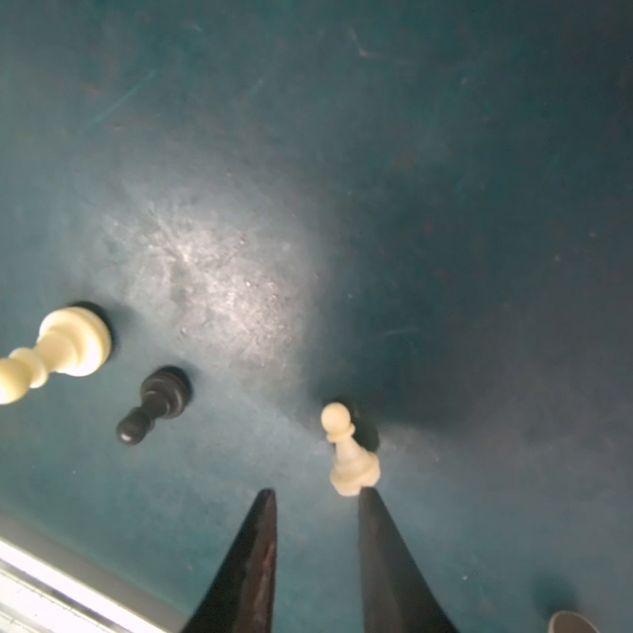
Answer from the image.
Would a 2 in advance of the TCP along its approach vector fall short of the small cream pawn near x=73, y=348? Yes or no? No
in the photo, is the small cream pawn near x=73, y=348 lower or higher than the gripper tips Higher
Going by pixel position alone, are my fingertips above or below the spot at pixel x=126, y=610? Above
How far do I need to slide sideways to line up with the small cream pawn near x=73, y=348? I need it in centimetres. Left: 7.3 cm
